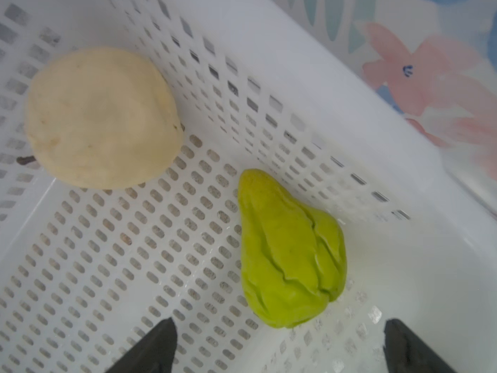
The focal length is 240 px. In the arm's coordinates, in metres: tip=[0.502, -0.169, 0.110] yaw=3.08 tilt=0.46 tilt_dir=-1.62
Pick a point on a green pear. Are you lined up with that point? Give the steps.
Green pear: at (290, 249)
Spot straight below the gripper: (285, 304)
Error right in the image ≈ 0.003 m
Error up in the image ≈ 0.024 m
Image right, in the arm's axes = (cos(yaw), sin(yaw)) = (cos(3.08), sin(3.08)) = (-0.998, 0.062)
Image up, in the arm's axes = (-sin(yaw), cos(yaw)) = (-0.062, -0.998)
Move = error right × image right + error up × image up = 0.003 × (-0.998, 0.062) + 0.024 × (-0.062, -0.998) = (-0.004, -0.024) m
Goal = tip + move = (0.502, -0.169) + (-0.004, -0.024) = (0.498, -0.193) m
Length of the move = √((-0.004)² + (-0.024)²) = 0.024 m
Lined up (within 0.02 m)? 0.024 ≥ 0.02, so no
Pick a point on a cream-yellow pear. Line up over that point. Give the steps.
Cream-yellow pear: at (102, 117)
Spot straight below the gripper: (285, 304)
Error right in the image ≈ -0.091 m
Error up in the image ≈ 0.087 m
Image right, in the arm's axes = (cos(yaw), sin(yaw)) = (cos(3.08), sin(3.08)) = (-0.998, 0.062)
Image up, in the arm's axes = (-sin(yaw), cos(yaw)) = (-0.062, -0.998)
Move = error right × image right + error up × image up = -0.091 × (-0.998, 0.062) + 0.087 × (-0.062, -0.998) = (0.085, -0.092) m
Goal = tip + move = (0.502, -0.169) + (0.085, -0.092) = (0.587, -0.261) m
Length of the move = √(0.085² + (-0.092)²) = 0.125 m
Lined up before moving (within 0.02 m)? 0.125 ≥ 0.02, so no
